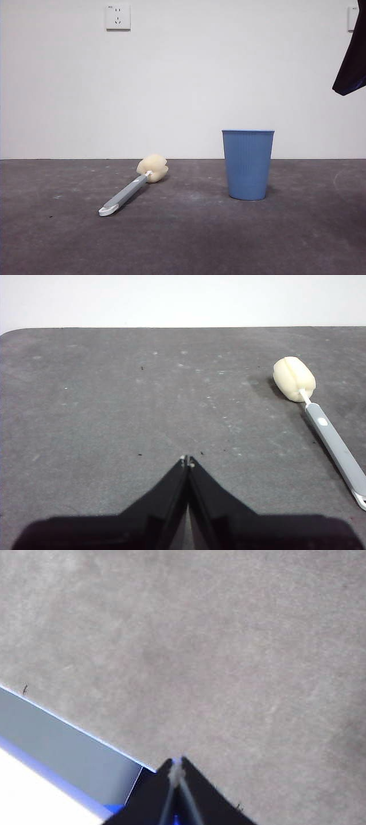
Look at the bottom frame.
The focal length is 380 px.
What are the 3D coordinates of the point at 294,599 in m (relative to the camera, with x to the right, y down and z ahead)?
(0.077, -0.061, 0.268)

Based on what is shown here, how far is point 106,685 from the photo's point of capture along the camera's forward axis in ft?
1.043

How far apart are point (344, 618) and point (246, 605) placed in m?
0.067

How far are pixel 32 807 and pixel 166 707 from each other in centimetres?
15.2

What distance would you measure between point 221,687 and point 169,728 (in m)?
0.050

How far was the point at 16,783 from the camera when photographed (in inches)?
13.35

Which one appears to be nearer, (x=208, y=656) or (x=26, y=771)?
(x=208, y=656)

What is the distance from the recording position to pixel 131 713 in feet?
0.997

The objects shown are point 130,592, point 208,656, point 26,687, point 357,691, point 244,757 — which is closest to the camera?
point 357,691

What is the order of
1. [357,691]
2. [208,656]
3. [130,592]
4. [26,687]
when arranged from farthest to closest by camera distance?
[26,687] > [130,592] > [208,656] > [357,691]

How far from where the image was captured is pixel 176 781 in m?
0.111

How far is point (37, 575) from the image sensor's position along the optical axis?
369mm

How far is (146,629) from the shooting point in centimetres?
31.1

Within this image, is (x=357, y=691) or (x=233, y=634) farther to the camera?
(x=233, y=634)

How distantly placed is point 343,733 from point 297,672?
48mm

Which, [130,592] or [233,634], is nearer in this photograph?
[233,634]

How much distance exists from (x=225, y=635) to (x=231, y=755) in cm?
8.7

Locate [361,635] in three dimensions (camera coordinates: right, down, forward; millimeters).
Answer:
(114, -33, 247)

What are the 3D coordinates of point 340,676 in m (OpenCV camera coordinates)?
(0.102, -0.007, 0.248)

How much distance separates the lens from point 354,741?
9.39 inches

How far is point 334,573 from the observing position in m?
0.260

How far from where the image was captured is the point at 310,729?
25.0 centimetres

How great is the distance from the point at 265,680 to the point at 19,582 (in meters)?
0.265
